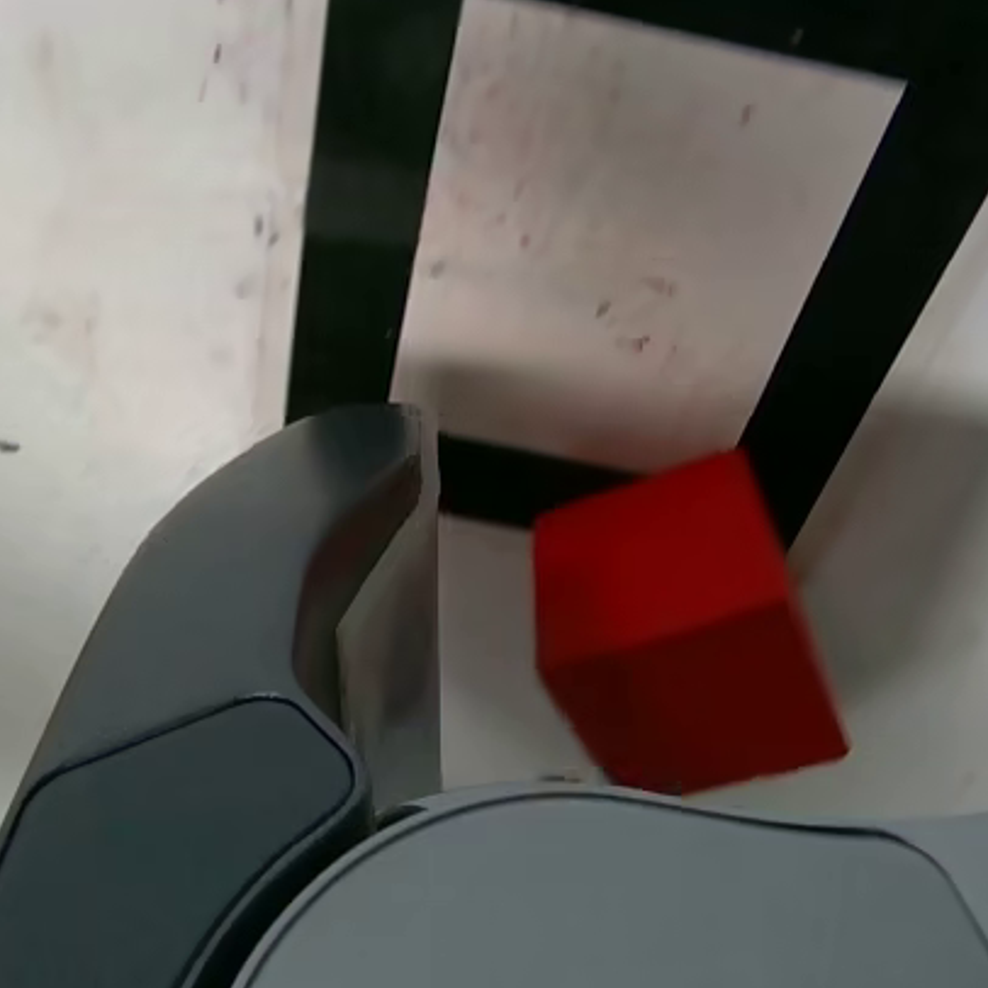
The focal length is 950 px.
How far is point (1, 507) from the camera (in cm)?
19.2
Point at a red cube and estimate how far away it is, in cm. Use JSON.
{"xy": [677, 653], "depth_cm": 13.9}
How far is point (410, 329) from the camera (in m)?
0.158
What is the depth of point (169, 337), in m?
0.164
